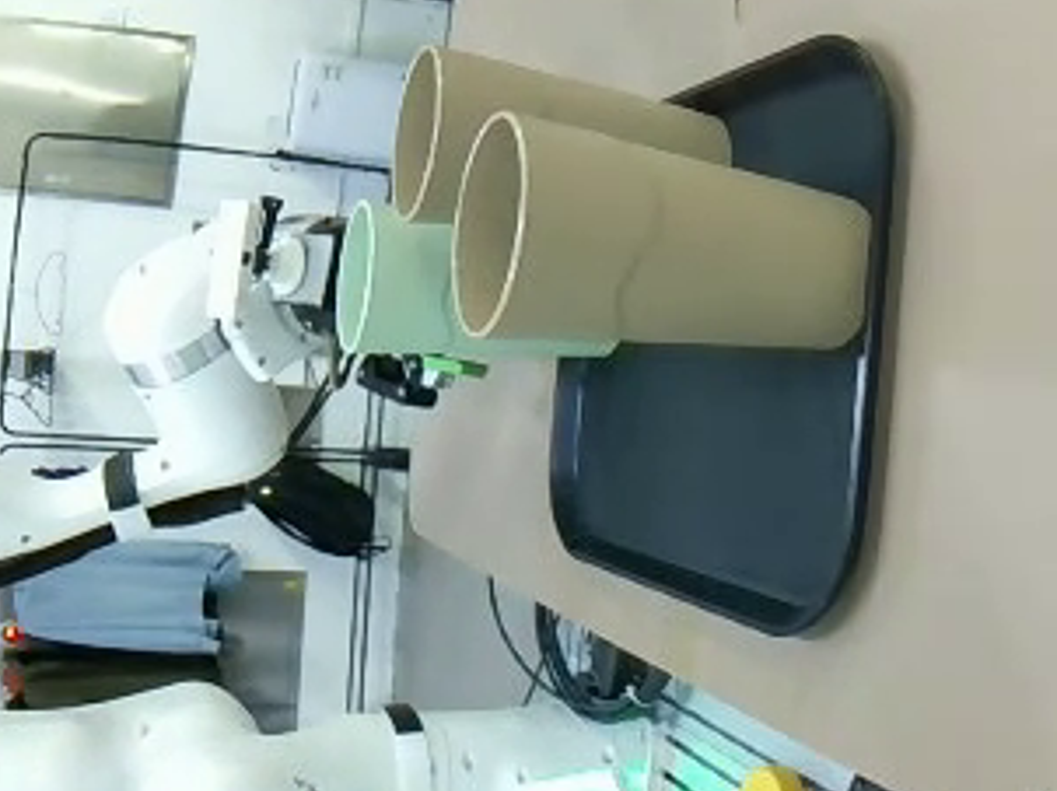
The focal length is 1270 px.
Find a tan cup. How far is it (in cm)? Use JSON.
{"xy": [589, 239], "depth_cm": 44.4}
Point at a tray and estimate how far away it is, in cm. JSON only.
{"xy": [712, 467], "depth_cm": 63.3}
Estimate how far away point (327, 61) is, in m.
4.15
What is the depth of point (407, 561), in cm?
447.9
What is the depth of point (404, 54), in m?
4.22
